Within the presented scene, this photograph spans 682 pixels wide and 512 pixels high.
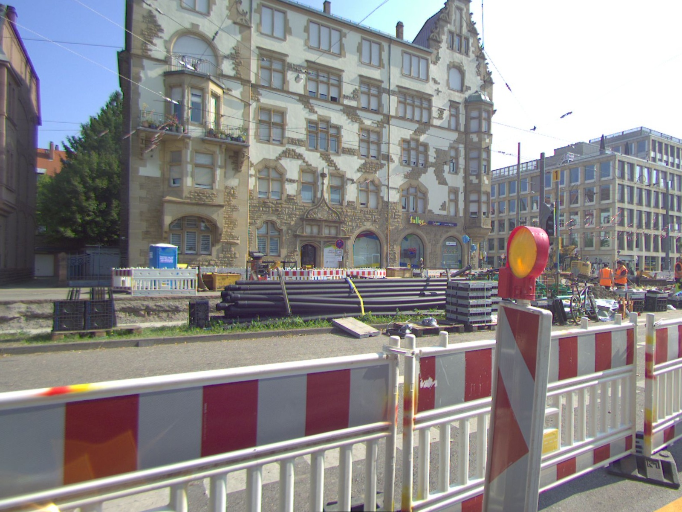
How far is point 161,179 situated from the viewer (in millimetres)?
25254

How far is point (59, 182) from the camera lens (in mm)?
42074

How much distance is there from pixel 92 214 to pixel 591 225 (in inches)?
2808

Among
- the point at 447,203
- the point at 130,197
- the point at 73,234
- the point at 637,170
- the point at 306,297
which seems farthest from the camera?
the point at 637,170

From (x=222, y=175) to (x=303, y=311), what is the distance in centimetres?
2057

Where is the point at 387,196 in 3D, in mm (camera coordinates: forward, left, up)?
(32843, -3667, 4464)

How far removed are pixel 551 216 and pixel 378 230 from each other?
62.2 ft

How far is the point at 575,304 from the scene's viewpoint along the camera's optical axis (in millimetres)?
9767

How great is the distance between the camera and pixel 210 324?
752 cm

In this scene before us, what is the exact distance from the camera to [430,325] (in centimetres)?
830

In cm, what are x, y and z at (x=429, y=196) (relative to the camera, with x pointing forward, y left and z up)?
(3474, -747, 476)

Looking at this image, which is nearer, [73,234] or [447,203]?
[447,203]

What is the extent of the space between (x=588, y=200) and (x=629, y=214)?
7148 millimetres

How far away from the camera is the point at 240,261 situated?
27.4 metres

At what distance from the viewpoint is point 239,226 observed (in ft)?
89.8

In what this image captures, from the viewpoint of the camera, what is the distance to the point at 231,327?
7.30 m

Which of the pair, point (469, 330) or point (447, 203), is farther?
point (447, 203)

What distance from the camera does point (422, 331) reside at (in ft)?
25.5

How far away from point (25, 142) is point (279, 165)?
692 inches

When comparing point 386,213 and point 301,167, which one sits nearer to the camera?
point 301,167

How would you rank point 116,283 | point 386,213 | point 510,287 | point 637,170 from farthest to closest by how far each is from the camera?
point 637,170 > point 386,213 > point 116,283 > point 510,287

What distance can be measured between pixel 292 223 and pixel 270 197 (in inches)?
87.4

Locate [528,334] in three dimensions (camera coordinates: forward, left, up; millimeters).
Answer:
(7633, -3508, -1408)
